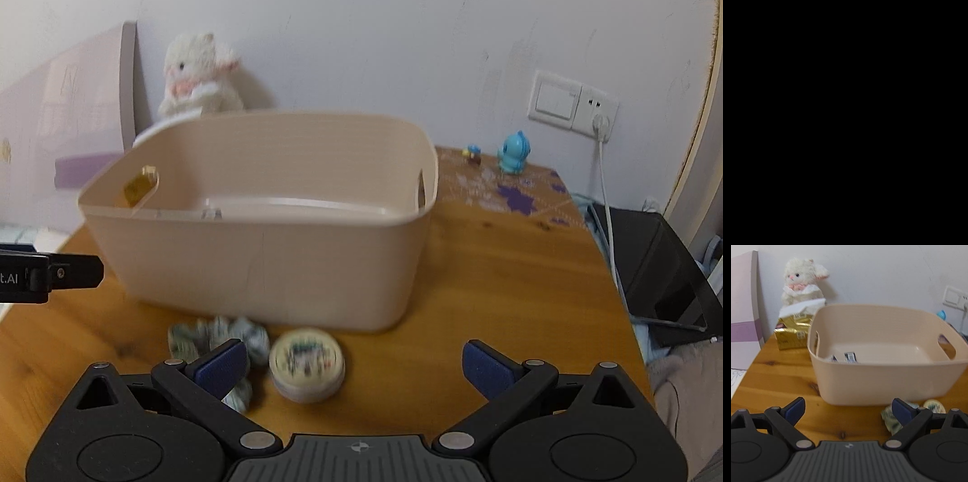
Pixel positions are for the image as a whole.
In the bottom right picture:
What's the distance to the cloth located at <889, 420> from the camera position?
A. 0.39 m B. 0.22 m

B

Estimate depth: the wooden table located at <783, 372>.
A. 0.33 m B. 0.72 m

A

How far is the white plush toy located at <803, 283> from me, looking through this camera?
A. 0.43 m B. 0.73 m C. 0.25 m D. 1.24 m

A

